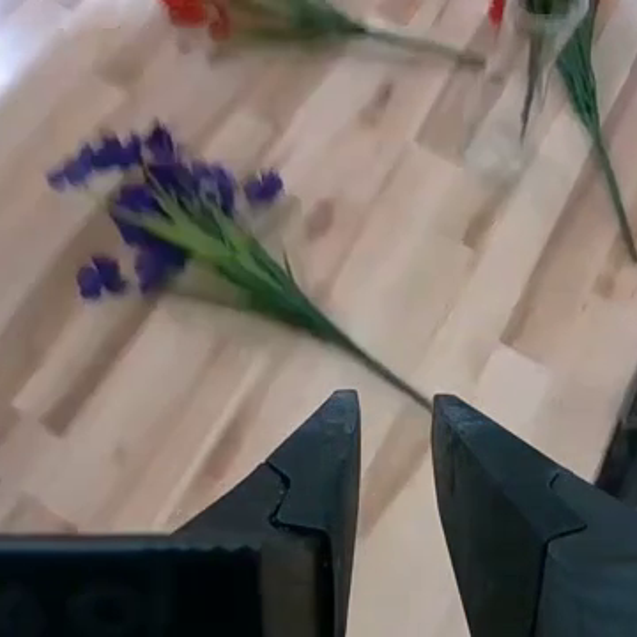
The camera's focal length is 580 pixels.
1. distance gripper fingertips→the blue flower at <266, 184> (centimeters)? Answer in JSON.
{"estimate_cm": 35.1}
